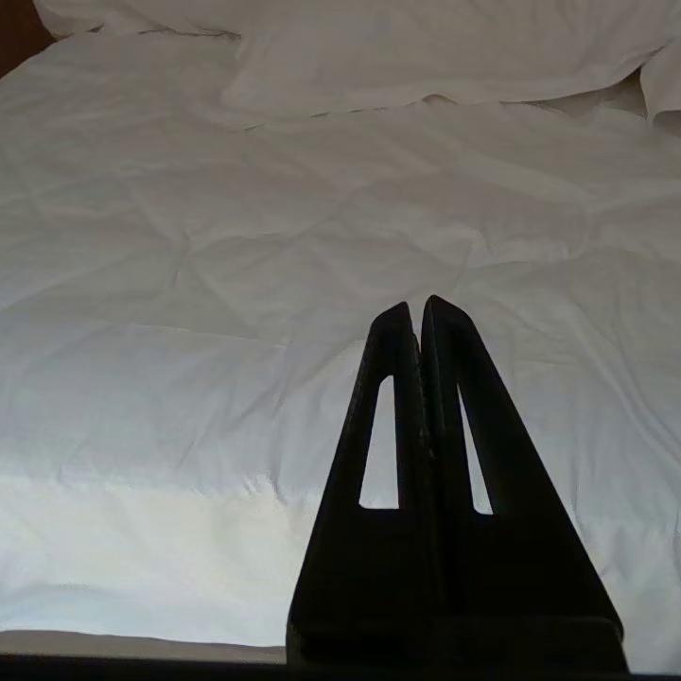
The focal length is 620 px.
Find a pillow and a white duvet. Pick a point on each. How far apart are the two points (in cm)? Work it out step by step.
Pillow: pixel (339, 55), depth ~ 89.2 cm
White duvet: pixel (70, 305), depth ~ 60.5 cm
Gap across the image ~ 46.0 cm
Depth gap = 89.2 - 60.5 = 28.7 cm
Straight-line distance = sqrt(gap across the image**2 + depth gap**2) = sqrt(46.0**2 + 28.7**2) = 54.2 cm
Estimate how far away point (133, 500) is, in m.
0.502
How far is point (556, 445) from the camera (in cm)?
48.1
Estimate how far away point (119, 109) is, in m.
0.923
